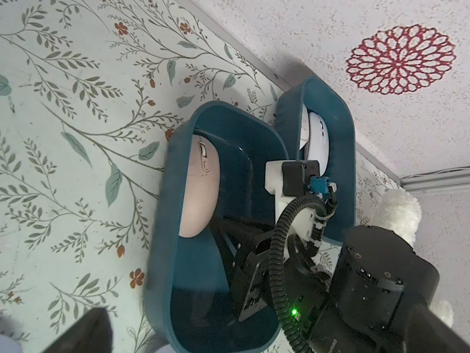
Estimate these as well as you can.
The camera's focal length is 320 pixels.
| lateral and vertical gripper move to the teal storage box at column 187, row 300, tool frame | 0.09 m left; 0.23 m down. |
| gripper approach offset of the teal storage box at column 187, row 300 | 0.19 m. |
